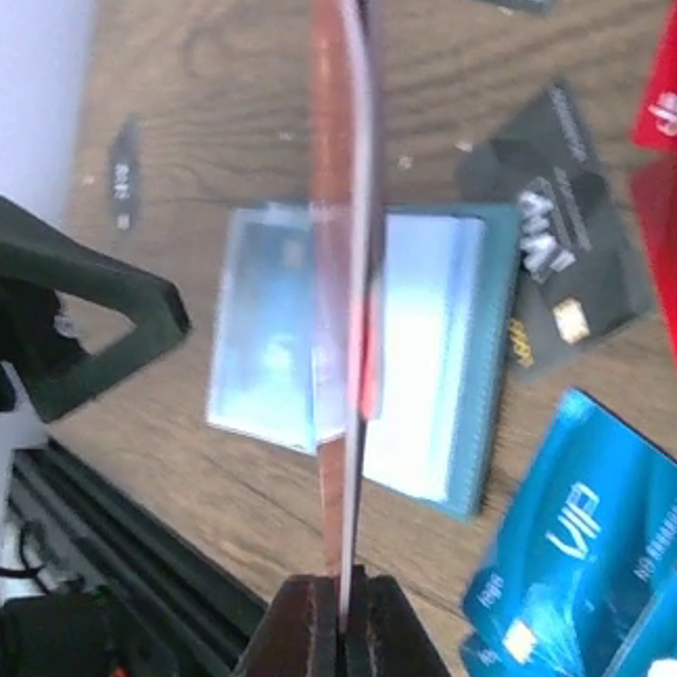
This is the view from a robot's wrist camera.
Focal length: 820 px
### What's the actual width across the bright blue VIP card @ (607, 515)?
Close to 5.0 cm.

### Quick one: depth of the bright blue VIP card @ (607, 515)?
It's 22.6 cm away.

